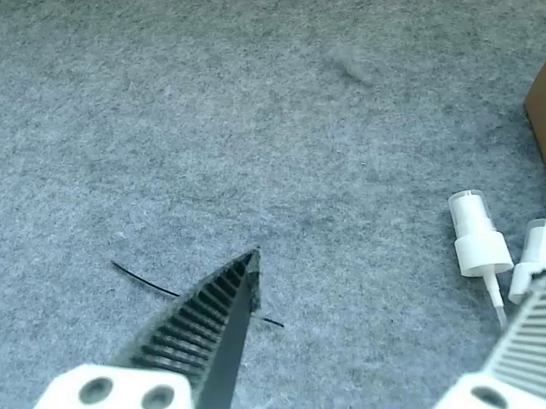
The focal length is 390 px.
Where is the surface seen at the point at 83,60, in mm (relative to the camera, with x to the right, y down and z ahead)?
(-149, -113, 308)

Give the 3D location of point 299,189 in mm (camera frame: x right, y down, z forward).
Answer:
(16, -9, 234)

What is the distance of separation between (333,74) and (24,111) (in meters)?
0.233

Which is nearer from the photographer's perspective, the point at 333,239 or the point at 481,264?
the point at 481,264

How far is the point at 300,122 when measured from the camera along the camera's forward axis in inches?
9.98

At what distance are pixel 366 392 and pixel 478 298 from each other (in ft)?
0.238

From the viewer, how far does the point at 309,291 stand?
0.210 m

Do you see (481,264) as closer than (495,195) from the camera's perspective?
Yes

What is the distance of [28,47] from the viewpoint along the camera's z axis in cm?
32.5

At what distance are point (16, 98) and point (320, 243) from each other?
0.867 feet

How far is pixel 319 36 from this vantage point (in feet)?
0.916

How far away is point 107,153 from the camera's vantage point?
26.8 centimetres

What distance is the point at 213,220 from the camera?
23.6 cm

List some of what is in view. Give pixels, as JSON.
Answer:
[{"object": "thin black strand", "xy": [141, 279]}]

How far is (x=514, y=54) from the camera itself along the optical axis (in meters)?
0.249

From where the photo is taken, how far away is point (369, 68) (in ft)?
0.858

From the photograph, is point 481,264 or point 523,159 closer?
point 481,264

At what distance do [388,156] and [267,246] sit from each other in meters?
0.089
